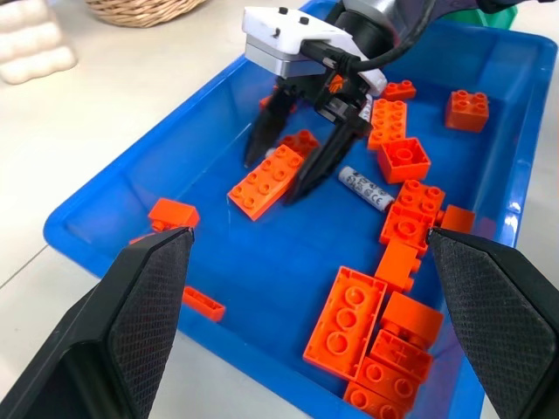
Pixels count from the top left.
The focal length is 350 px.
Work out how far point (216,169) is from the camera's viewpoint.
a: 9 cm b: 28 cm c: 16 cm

b

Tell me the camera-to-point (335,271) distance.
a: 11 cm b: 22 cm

b

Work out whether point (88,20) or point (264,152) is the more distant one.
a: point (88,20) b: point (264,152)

a

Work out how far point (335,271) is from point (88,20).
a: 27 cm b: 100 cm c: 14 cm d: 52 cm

d

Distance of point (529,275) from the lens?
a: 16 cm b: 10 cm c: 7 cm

c

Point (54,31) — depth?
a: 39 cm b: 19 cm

a

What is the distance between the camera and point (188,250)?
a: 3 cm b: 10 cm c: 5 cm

b

